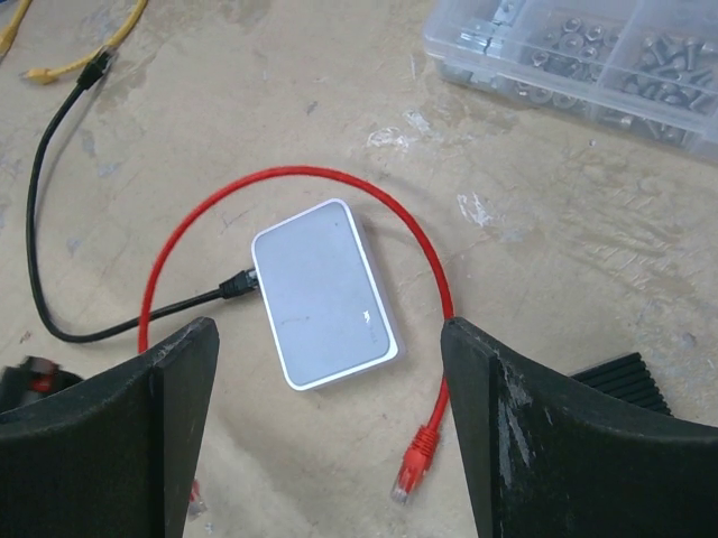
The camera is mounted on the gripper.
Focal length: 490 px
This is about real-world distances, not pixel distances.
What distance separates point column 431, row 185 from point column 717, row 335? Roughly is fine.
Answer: ~0.16 meters.
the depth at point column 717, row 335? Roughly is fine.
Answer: ~0.24 meters.
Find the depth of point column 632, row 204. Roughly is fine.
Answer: ~0.26 meters.
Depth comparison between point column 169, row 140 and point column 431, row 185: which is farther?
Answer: Point column 169, row 140.
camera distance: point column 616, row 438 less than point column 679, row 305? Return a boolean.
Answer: True
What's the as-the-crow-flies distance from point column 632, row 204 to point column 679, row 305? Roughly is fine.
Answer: ~0.06 meters.
